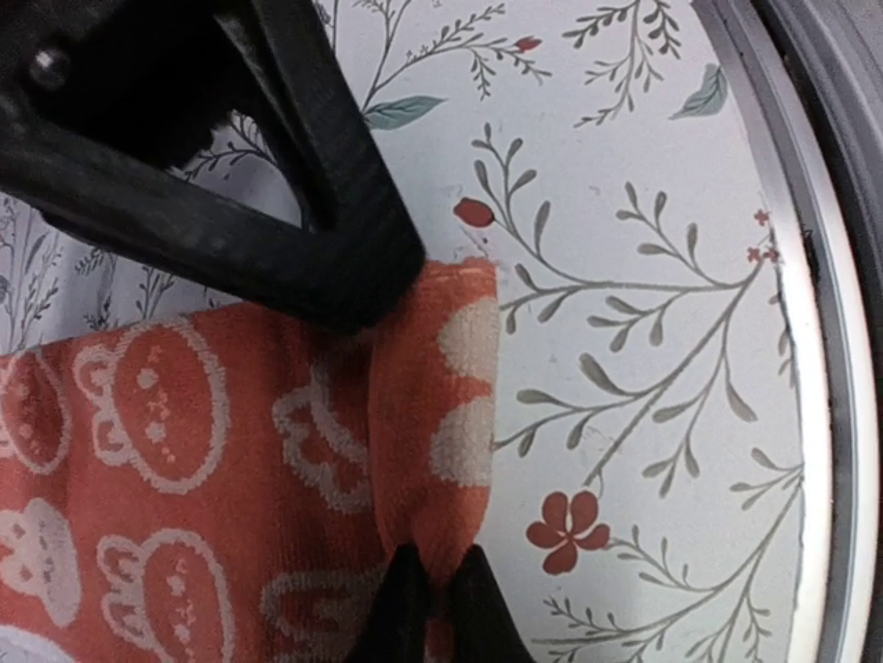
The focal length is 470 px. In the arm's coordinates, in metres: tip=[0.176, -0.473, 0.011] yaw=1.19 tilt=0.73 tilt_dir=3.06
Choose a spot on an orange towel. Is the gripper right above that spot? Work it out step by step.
Orange towel: pixel (215, 473)
Spot straight below the gripper: (439, 563)
Error right in the picture ~ -0.061 m
Error up in the picture ~ 0.017 m
Picture right, in the arm's axes = (cos(yaw), sin(yaw)) = (cos(1.19), sin(1.19)) = (0.372, 0.928)
Picture up, in the arm's axes = (-sin(yaw), cos(yaw)) = (-0.928, 0.372)
Move = error right * picture right + error up * picture up = -0.061 * (0.372, 0.928) + 0.017 * (-0.928, 0.372) = (-0.038, -0.050) m
New position = tip + move = (0.176, -0.473) + (-0.038, -0.050) = (0.138, -0.523) m
Distance to move = sqrt((-0.038)**2 + (-0.050)**2) = 0.063 m
Lined up (within 0.02 m)? 0.063 >= 0.02, so no
